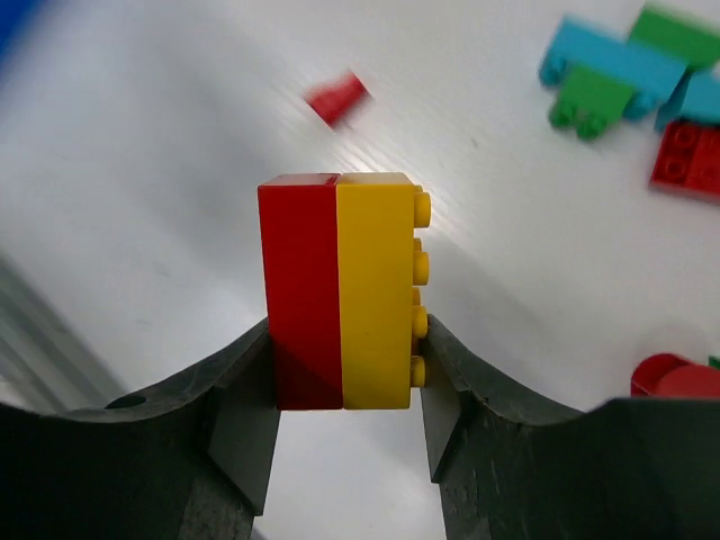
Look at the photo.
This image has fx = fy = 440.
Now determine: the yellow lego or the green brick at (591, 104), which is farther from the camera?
green brick
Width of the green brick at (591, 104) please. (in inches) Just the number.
1.2
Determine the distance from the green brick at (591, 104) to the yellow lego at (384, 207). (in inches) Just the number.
6.9
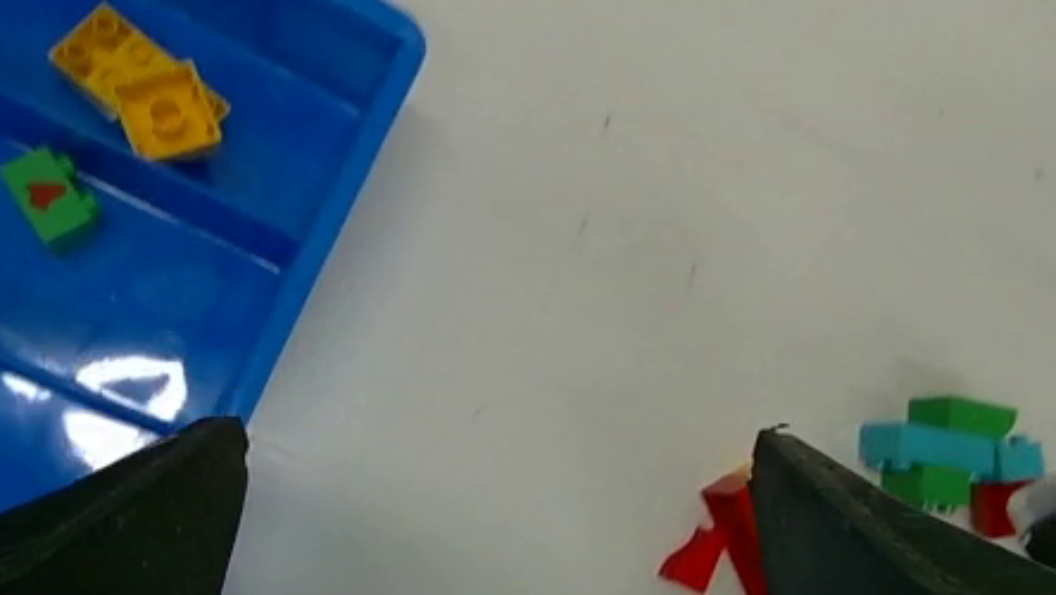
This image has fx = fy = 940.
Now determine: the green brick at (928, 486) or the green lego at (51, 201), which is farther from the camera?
green brick
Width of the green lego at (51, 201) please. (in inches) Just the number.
0.8
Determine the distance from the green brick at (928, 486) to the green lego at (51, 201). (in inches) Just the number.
16.7
